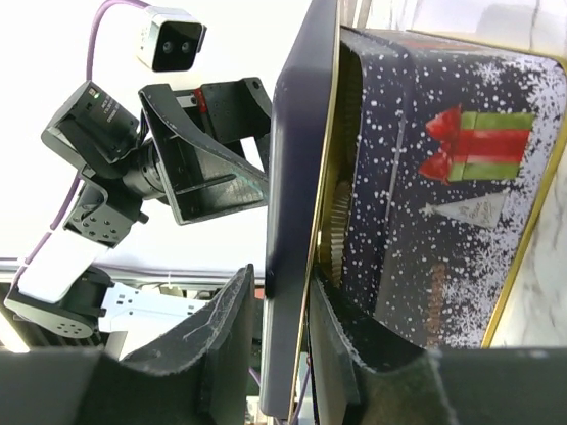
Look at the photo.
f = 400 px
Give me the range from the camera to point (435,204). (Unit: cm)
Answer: approximately 11.3 cm
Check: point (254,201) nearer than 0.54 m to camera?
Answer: yes
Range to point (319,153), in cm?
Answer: approximately 10.0 cm
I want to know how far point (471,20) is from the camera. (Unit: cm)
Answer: approximately 16.0 cm
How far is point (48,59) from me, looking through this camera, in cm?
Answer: approximately 66.7 cm
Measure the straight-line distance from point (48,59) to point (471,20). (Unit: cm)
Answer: approximately 71.3 cm
